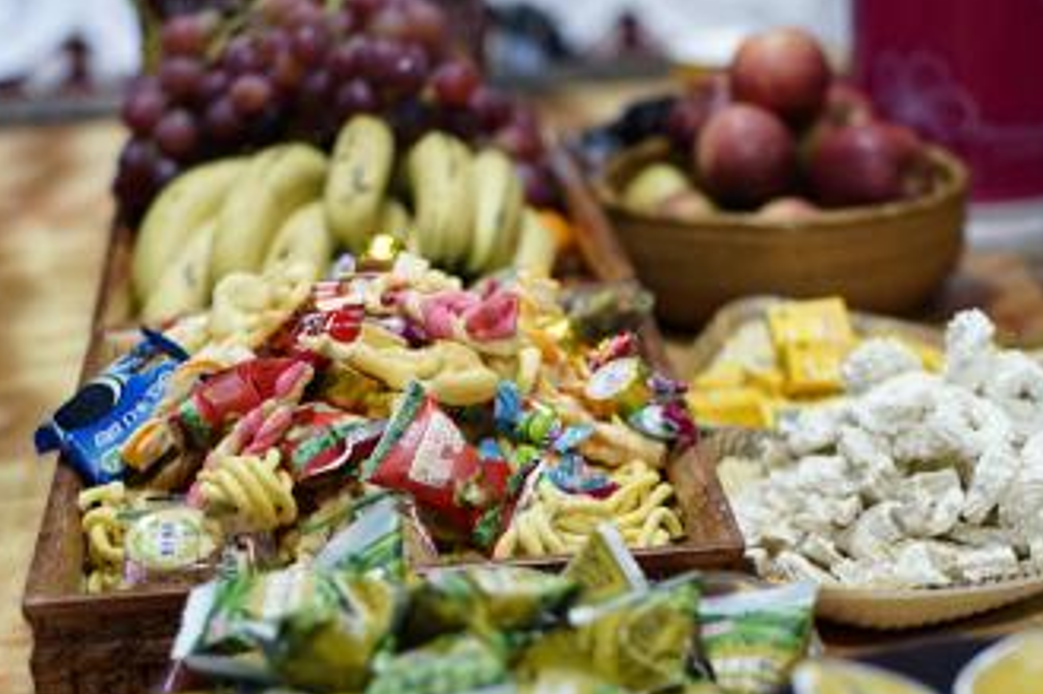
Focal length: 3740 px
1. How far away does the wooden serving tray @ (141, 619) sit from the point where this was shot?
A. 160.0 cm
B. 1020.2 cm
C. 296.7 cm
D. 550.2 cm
A
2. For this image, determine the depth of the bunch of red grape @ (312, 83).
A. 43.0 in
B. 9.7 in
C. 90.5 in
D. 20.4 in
C
